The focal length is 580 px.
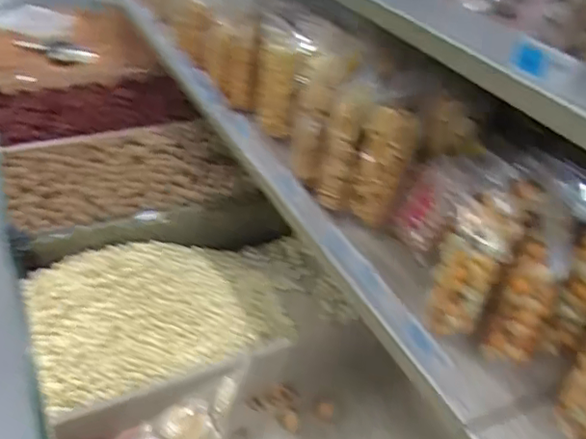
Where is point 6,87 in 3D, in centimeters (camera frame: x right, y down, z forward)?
(-81.5, -37.7, 165.0)

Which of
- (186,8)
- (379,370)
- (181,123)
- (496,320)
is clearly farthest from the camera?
(181,123)

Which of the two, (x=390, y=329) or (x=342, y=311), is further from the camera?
(x=342, y=311)

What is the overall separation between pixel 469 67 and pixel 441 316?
0.298m

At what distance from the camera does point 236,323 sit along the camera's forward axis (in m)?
1.023

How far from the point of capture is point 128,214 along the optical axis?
1202 millimetres

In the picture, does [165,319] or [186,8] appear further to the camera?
[186,8]

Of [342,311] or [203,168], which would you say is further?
[203,168]

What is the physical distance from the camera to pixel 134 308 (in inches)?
40.45

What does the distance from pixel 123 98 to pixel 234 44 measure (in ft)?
2.209

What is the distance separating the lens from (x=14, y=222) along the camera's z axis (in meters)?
1.096

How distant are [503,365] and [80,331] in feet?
2.181

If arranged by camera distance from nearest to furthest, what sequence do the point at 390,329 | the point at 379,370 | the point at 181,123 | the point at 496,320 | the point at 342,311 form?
1. the point at 496,320
2. the point at 390,329
3. the point at 379,370
4. the point at 342,311
5. the point at 181,123

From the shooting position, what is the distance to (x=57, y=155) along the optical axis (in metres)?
1.298

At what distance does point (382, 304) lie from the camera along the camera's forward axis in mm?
718

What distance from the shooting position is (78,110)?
1465 millimetres

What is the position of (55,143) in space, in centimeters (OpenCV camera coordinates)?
(-54.3, -17.3, 132.7)

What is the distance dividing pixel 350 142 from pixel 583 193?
30.7 centimetres

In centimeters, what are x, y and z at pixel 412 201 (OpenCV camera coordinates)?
(17.0, -2.5, 82.9)

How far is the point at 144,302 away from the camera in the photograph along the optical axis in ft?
3.421

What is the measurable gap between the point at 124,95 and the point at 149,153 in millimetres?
428

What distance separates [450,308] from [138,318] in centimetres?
57.3

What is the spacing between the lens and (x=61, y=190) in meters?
1.203
